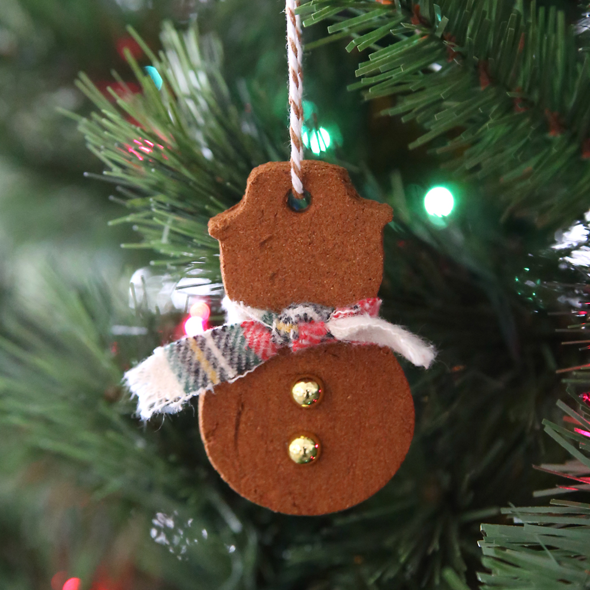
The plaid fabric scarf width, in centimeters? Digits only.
1.3
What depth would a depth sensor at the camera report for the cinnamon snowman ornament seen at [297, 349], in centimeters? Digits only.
19.2
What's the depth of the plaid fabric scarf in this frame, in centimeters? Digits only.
19.1
